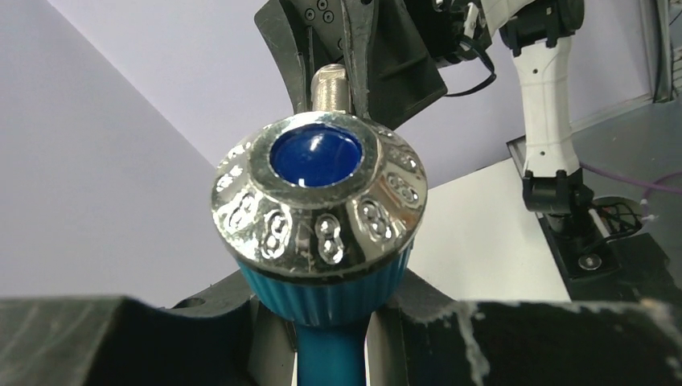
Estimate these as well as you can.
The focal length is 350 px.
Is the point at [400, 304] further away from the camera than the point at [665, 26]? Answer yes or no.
No.
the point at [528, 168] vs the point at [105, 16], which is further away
The point at [105, 16] is deeper.
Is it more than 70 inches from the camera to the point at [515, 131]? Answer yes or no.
No.
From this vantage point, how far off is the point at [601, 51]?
26.5 inches, roughly.
